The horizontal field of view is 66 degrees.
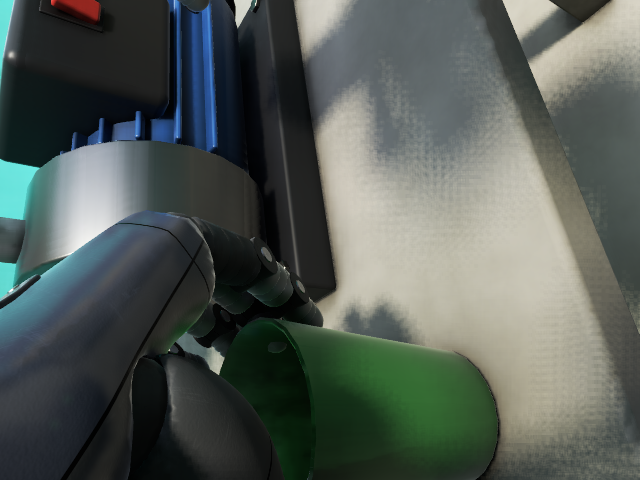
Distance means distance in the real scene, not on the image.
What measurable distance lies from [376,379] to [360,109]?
0.206 m

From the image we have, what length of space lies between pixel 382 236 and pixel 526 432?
13.1 centimetres

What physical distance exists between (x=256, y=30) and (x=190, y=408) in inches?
15.50

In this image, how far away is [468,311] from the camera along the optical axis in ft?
0.762

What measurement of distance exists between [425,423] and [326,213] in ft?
0.625

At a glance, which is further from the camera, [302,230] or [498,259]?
[302,230]

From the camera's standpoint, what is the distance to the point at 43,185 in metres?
0.287

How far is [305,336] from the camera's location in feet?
0.568

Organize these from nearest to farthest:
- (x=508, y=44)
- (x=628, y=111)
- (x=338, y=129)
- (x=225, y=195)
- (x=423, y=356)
(x=423, y=356)
(x=508, y=44)
(x=225, y=195)
(x=338, y=129)
(x=628, y=111)

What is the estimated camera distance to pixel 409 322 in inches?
10.39

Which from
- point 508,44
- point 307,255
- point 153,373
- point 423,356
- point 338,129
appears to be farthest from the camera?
point 338,129

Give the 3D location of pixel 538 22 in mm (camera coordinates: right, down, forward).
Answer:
(359, -357, 817)

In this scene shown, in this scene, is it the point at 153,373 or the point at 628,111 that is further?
the point at 628,111

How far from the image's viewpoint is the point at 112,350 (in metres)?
0.087

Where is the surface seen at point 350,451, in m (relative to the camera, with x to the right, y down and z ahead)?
(0.010, 0.067, 0.156)

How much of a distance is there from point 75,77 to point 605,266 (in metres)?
0.287

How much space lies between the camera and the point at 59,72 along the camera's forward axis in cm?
27.7

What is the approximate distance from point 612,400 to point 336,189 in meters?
0.210

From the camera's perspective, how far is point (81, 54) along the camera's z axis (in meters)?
0.287

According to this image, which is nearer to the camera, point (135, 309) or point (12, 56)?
point (135, 309)

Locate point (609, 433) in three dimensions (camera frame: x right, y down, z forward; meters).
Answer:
(0.101, 0.068, 0.174)

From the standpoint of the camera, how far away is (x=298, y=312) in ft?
0.657

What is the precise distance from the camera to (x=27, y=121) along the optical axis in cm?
30.5
